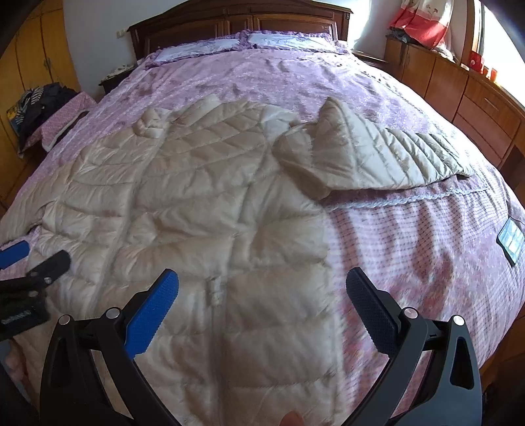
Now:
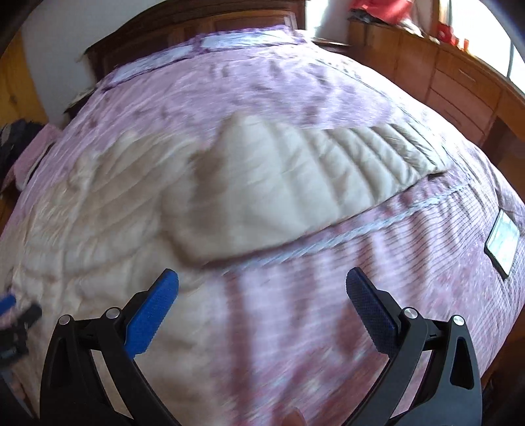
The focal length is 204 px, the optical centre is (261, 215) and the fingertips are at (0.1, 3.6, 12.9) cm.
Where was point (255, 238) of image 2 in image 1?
[365, 180]
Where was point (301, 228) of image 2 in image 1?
[390, 183]
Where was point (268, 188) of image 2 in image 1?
[368, 152]
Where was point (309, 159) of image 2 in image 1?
[383, 143]
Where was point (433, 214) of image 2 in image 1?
[462, 199]
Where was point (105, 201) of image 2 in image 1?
[195, 145]
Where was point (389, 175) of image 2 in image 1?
[433, 167]
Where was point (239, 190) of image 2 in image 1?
[354, 147]
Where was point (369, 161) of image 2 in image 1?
[419, 155]
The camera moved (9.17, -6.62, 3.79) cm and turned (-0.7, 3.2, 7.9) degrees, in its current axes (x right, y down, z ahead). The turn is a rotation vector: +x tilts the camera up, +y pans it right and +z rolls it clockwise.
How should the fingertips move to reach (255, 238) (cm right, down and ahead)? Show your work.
In image 1: (365, 180)
Lens distortion: too large to triangulate
Depth by eye ≈ 14.7 cm
Right of the camera = (x − centre x) × depth / focal length = (255 − 261) × 14.7 / 204 = -0.4 cm
Down from the camera = (y − centre y) × depth / focal length = (238 − 215) × 14.7 / 204 = 1.7 cm
From the fingertips = (right, down, depth) − fingertips = (-0.4, 1.7, 14.7) − (0.1, 3.6, 12.9) = (-0.5, -1.9, 1.8) cm
Between the fingers? no
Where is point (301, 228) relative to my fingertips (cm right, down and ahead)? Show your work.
In image 1: (390, 183)
Lens distortion: too large to triangulate
Depth by eye ≈ 15.8 cm
Right of the camera = (x − centre x) × depth / focal length = (301 − 261) × 15.8 / 204 = 3.1 cm
Down from the camera = (y − centre y) × depth / focal length = (228 − 215) × 15.8 / 204 = 1.0 cm
From the fingertips = (right, down, depth) − fingertips = (3.1, 1.0, 15.8) − (0.1, 3.6, 12.9) = (3.0, -2.6, 2.9) cm
Between the fingers? no
